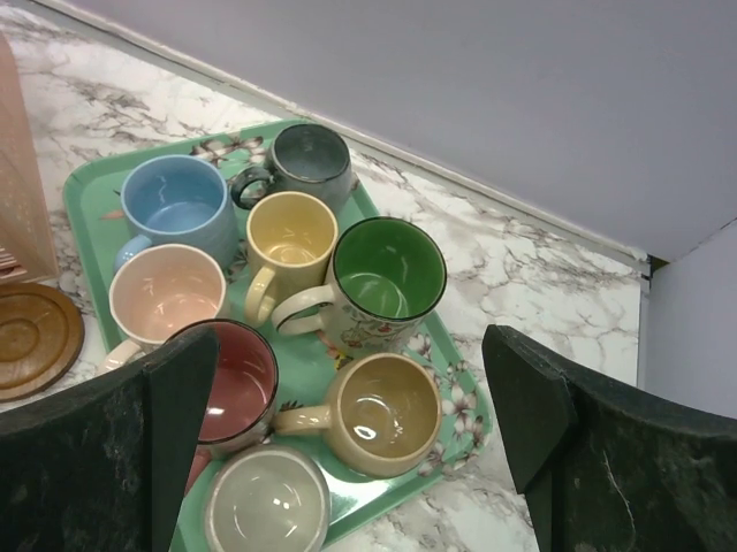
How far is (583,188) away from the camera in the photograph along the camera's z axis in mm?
571

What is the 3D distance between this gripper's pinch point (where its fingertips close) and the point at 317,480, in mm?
217

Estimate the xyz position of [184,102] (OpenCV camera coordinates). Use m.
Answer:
(-0.237, -0.224, 0.574)

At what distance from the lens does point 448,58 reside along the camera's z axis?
48.8 cm

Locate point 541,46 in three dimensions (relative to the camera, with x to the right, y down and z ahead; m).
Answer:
(0.170, -0.230, 0.445)

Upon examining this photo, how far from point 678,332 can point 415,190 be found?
368 mm

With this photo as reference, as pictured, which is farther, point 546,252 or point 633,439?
point 546,252

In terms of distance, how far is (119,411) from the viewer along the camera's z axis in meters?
0.089

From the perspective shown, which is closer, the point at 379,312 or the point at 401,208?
the point at 379,312

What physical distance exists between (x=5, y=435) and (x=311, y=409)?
0.300 m

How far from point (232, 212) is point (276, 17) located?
0.825ft

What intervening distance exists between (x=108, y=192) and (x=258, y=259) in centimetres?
22.7

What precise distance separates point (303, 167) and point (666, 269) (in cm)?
51.6

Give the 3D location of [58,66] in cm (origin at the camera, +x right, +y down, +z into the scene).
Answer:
(-38.9, -26.4, 55.8)

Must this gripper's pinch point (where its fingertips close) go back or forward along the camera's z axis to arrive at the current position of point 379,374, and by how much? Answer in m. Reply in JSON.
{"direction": "forward", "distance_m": 0.247}

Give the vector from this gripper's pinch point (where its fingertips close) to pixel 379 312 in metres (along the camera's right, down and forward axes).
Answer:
(0.016, 0.018, 0.331)

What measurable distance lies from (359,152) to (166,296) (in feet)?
1.034

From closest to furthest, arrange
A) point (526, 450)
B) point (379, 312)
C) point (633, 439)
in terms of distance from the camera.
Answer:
point (633, 439)
point (526, 450)
point (379, 312)

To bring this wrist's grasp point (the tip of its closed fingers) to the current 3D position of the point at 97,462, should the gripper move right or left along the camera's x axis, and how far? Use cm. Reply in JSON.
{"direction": "left", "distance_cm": 4.3}

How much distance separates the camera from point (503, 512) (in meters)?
0.426

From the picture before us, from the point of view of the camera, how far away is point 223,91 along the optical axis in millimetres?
598

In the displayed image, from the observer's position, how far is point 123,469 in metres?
0.091

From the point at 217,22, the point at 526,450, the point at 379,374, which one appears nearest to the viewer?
the point at 526,450

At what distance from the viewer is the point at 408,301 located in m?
0.479

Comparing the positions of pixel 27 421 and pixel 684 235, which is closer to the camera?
pixel 27 421

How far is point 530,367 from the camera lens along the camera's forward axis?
10.8cm

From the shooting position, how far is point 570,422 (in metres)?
0.087
